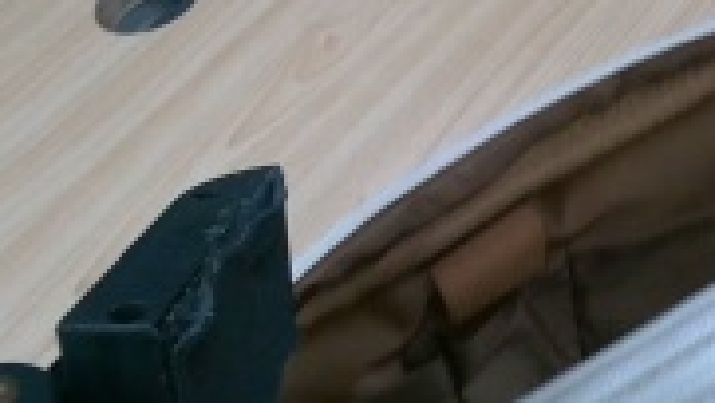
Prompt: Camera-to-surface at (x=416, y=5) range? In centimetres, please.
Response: 36.1

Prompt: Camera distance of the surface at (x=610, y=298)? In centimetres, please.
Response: 20.1

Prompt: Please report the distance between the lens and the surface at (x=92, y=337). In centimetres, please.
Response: 7.6

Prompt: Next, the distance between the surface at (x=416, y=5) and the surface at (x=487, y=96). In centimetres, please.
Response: 6.4

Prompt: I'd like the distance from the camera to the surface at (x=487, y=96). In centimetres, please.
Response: 31.9

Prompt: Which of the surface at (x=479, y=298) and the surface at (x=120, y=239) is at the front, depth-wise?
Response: surface at (x=479, y=298)

